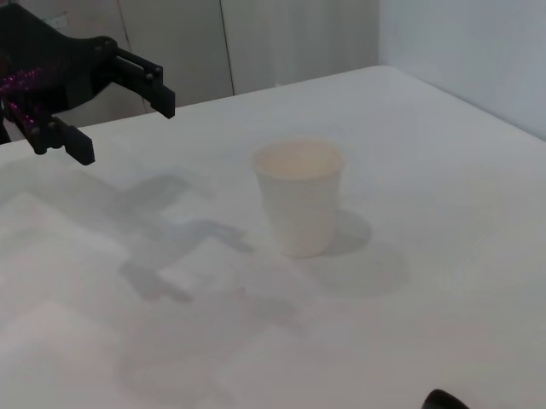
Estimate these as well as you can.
the spot at pixel (257, 96) minus the spot at pixel (368, 294) depth - 37.5cm.
depth reading for the spot at pixel (503, 188) - 50.6cm.
depth to the spot at pixel (338, 48) - 100.3cm.
the spot at pixel (58, 366) depth (from camera) - 35.2cm.
closest to lens, the spot at pixel (105, 193) or the spot at pixel (409, 41) - The spot at pixel (105, 193).
Euclidean distance the spot at pixel (257, 96) to the spot at pixel (58, 366) - 51.0cm.
